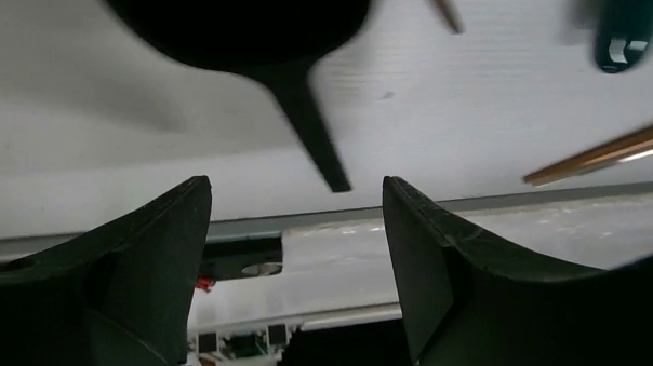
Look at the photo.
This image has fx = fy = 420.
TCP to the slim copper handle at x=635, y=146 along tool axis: 4.8 centimeters
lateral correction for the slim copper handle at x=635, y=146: right
